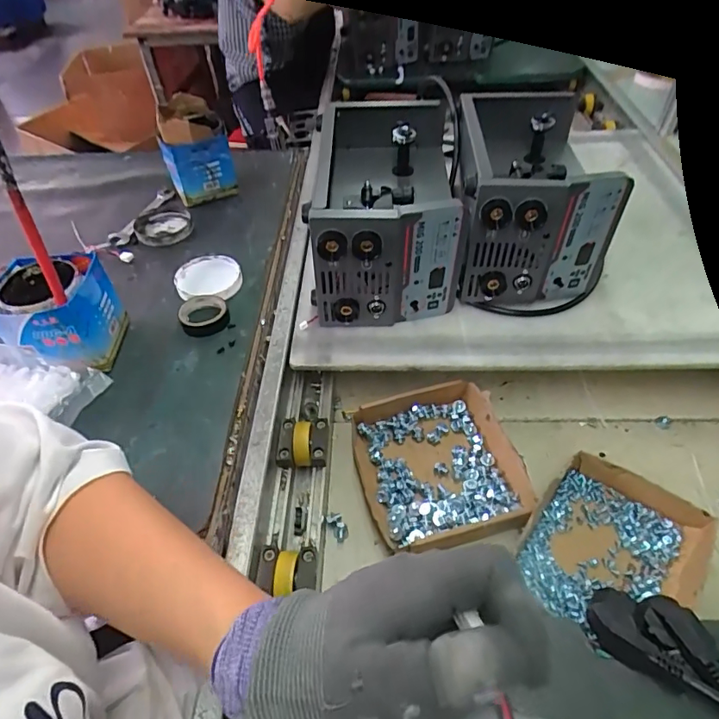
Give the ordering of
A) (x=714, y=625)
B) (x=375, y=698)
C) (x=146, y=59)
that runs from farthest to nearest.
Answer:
(x=146, y=59)
(x=714, y=625)
(x=375, y=698)

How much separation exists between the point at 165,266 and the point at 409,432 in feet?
1.319

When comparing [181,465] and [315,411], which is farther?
[315,411]

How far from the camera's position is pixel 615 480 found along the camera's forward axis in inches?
20.16

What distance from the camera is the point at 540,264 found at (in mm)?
574

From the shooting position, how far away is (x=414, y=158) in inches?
28.55

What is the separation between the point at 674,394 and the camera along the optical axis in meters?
0.601

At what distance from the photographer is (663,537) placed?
483 millimetres

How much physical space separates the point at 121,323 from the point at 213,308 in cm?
10.9

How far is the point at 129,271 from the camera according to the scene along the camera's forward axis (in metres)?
0.675

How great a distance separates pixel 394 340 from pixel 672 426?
34.5 centimetres

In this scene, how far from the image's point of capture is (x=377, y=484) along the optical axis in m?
0.528

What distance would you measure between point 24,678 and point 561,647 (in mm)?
341

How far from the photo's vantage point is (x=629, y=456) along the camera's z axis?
0.555 m

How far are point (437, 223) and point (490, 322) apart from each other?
159 millimetres

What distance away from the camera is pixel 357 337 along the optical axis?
0.601m

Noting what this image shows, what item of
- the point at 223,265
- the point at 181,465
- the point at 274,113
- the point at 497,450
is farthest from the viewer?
the point at 274,113

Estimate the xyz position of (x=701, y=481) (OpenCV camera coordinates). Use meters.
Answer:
(0.369, 0.132, 0.527)

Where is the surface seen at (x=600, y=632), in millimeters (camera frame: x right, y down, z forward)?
(176, 200, 358)

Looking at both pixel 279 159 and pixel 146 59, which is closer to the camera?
pixel 279 159

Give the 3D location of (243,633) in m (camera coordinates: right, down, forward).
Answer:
(-0.053, 0.125, 0.223)

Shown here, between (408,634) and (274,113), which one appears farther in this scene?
(274,113)

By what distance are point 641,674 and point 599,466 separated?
210 millimetres
